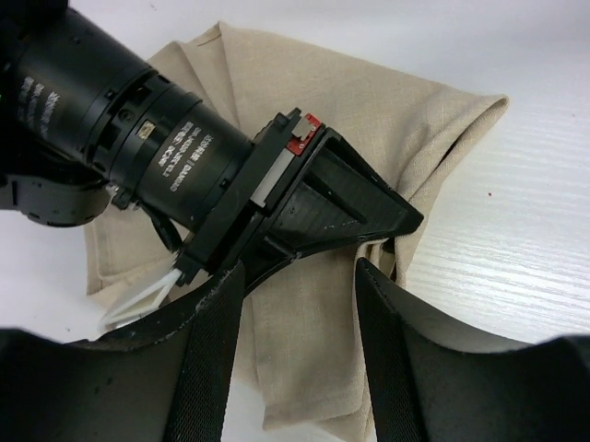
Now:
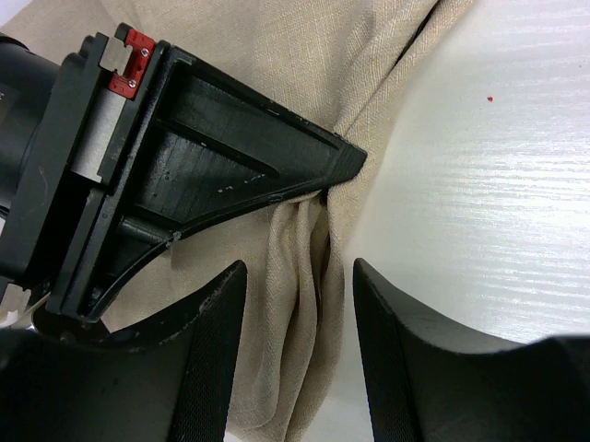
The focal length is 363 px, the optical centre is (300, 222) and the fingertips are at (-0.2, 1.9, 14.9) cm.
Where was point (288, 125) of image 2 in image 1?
[379, 189]
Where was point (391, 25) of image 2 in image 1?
[443, 134]
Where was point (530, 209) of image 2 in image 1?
[509, 270]
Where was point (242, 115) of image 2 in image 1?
[351, 178]
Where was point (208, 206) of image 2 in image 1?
[315, 238]
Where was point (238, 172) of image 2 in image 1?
[340, 216]
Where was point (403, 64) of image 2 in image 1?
[450, 160]
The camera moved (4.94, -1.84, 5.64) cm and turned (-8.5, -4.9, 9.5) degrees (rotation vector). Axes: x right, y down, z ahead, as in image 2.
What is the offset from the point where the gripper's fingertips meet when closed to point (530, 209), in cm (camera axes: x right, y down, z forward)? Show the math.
Match in image 1: (509, 270)
Lens distortion: small
Corrected for the turn = (509, 270) rotated by (8.5, 4.9, -9.5) degrees = (553, 178)
Shift in y = 178 - 209 = -31 px
Pixels from centre = 178 - 222 = -44 px
Depth = (focal length × move down - pixels from centre × move ahead) / shift = (363 × (-1.84) - (-44) × 5.64) / (-31) = (-667.92 - (-248.16)) / (-31) = -419.76 / (-31) = 13.5 cm
Right of the camera = (x - centre x) × depth / focal length = (530 - 300) × 13.5 / 363 = 8.6 cm
Down from the camera = (y - centre y) × depth / focal length = (209 - 222) × 13.5 / 363 = -0.5 cm
From the fingertips = (right, down, depth) - fingertips = (8.6, -0.5, 13.5) - (-0.2, 1.9, 14.9) = (8.8, -2.4, -1.4) cm
Would the fingertips close on that exact spot? no
